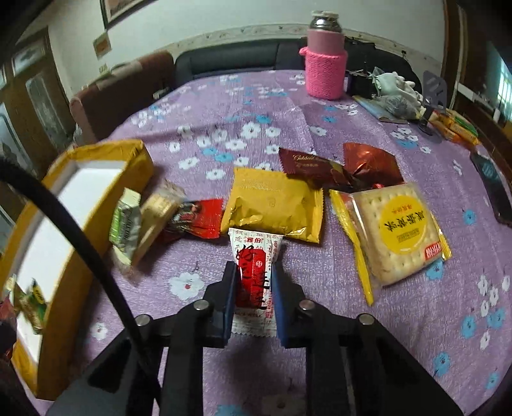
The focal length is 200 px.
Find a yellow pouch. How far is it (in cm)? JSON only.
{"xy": [275, 205], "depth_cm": 13.4}
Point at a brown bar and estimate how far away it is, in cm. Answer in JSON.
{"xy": [307, 163], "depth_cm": 15.5}
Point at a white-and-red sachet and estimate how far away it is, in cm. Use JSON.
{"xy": [254, 282], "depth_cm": 11.7}
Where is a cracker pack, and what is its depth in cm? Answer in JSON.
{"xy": [397, 234], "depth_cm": 10.9}
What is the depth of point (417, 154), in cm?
19.1
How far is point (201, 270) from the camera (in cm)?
13.7
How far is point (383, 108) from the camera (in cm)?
27.1
